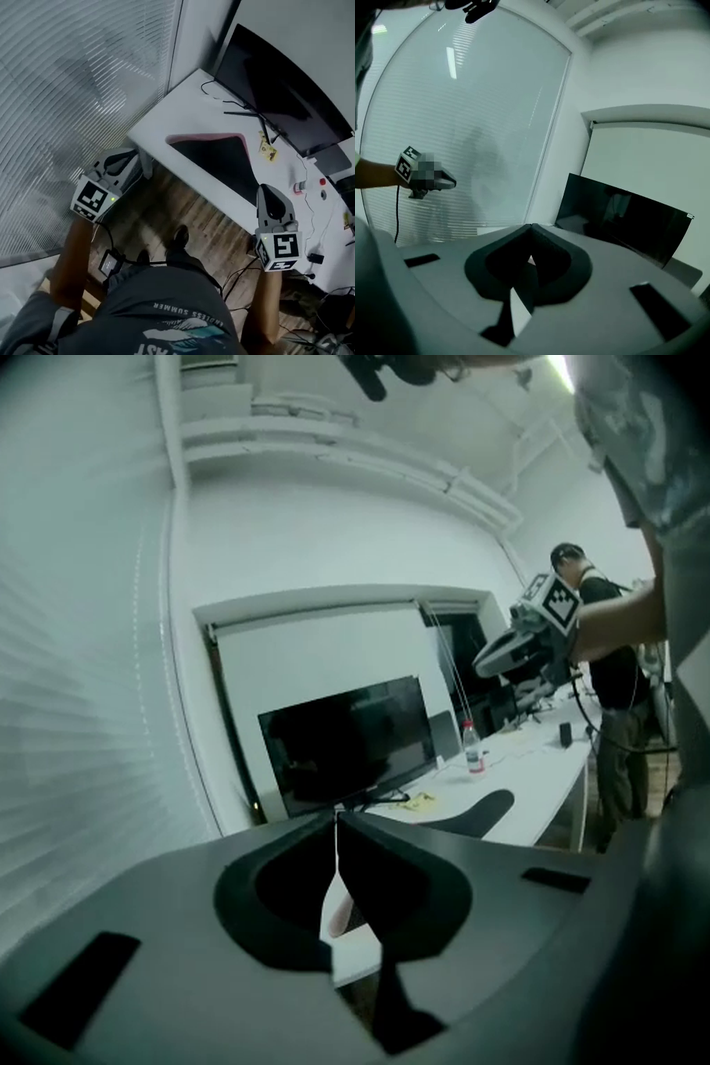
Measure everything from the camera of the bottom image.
Which is farther from the spot the photo was taken from, the monitor near (x=347, y=745) or the mat near (x=485, y=810)?
the monitor

Measure the mat near (x=485, y=810) to the monitor near (x=347, y=745), straight line.
0.482 m

Looking at this photo, what's the depth of the spot at (x=530, y=717)?
1.150 m

Please report the distance between the lens and the bottle near (x=471, y=747).
0.733 m

Can you measure the spot at (x=406, y=659) to the bottle near (x=471, y=747)?
0.700 m

